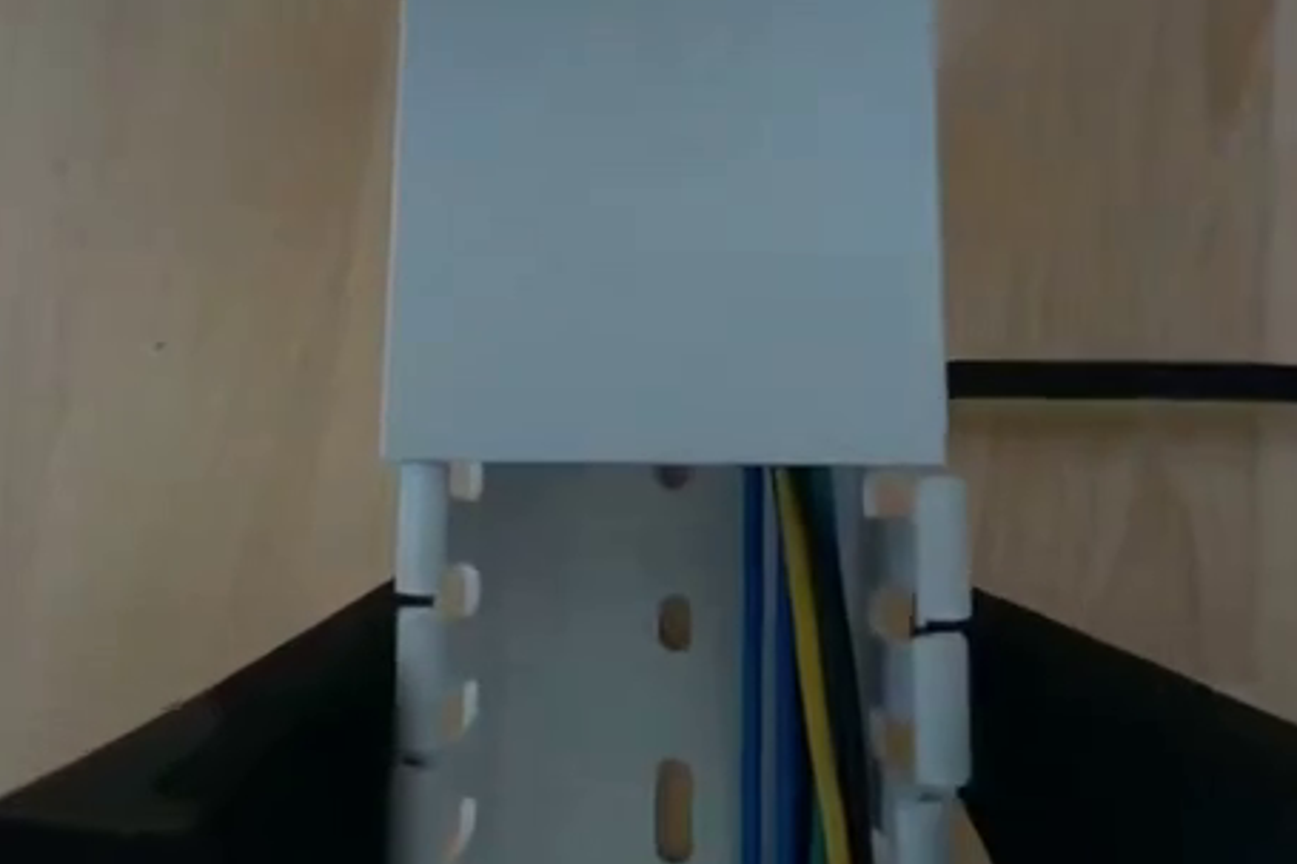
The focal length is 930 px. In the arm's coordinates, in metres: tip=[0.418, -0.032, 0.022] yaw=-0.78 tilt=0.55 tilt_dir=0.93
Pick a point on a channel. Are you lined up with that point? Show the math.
Channel: at (662, 674)
Where the gripper would land: (683, 616)
Offset right in the picture ≈ -0.003 m
Offset up in the picture ≈ -0.007 m
Picture right, in the arm's axes = (cos(yaw), sin(yaw)) = (cos(-0.78), sin(-0.78)) = (0.711, -0.703)
Picture up, in the arm's axes = (-sin(yaw), cos(yaw)) = (0.703, 0.711)
Move = offset right · picture right + offset up · picture up = -0.003 · (0.711, -0.703) + (-0.007) · (0.703, 0.711) = (-0.007, -0.003) m
Target = tip + move = (0.418, -0.032) + (-0.007, -0.003) = (0.411, -0.035) m
Distance to move = √((-0.007)² + (-0.003)²) = 0.008 m
Lined up (within 0.02 m)? 0.008 < 0.02, so yes
